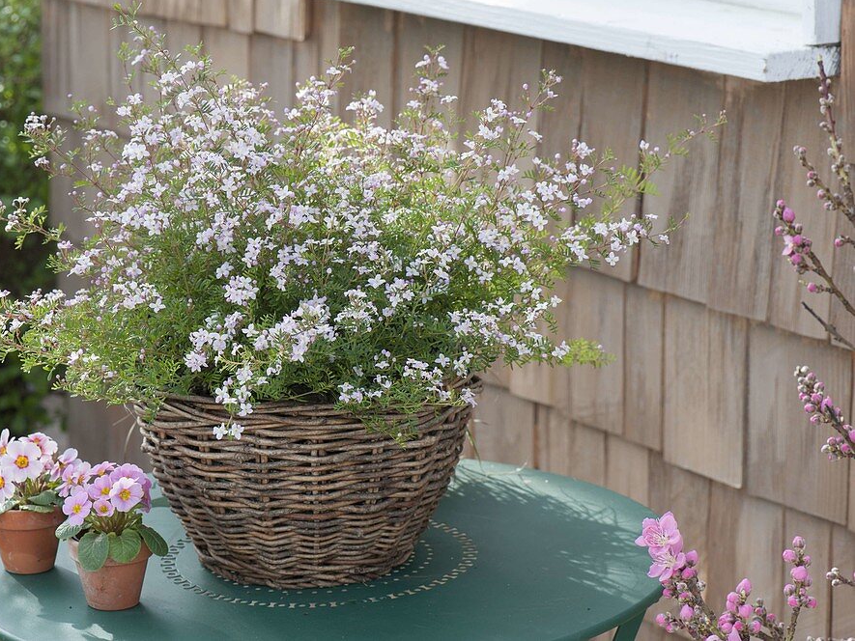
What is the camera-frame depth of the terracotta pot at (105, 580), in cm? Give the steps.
Opposite edges: (70, 553), (151, 553)
Actual size parallel to the image plane ≈ 6.9 cm
Apparent size = 151 − 70 = 81 px
Focal length ≈ 2900 px
Distance = focal length × actual size / apparent size = 2900 × 6.9 / 81 = 247.0 cm
